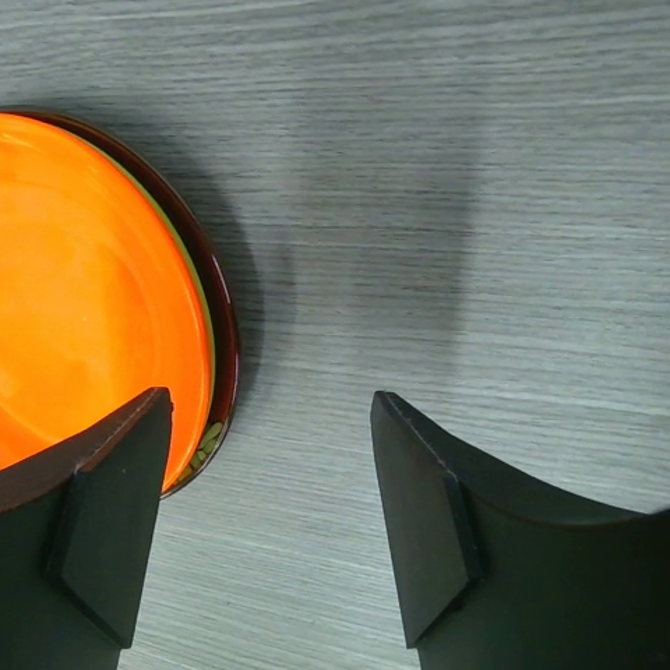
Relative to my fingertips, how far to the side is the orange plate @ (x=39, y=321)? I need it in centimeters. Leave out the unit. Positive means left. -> 9
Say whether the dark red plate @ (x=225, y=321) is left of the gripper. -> Yep
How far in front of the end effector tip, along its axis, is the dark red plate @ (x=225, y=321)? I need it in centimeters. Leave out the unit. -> 3
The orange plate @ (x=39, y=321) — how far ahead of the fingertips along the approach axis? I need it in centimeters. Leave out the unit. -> 6
